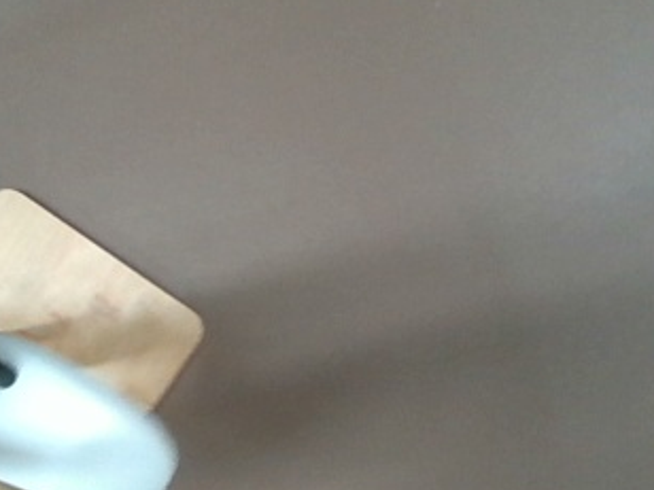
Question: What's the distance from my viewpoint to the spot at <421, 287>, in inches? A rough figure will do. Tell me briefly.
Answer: The spot at <421, 287> lies at roughly 21 in from the camera.

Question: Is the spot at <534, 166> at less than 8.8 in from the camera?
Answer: No.

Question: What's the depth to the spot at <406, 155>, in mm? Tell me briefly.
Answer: Relative to the camera, the spot at <406, 155> sits at a depth of 547 mm.

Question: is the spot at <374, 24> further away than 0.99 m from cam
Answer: No.

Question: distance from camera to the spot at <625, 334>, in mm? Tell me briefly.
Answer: The spot at <625, 334> is at a depth of 552 mm.

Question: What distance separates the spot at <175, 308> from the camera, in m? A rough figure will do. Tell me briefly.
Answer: The range from the camera to the spot at <175, 308> is 0.52 m.

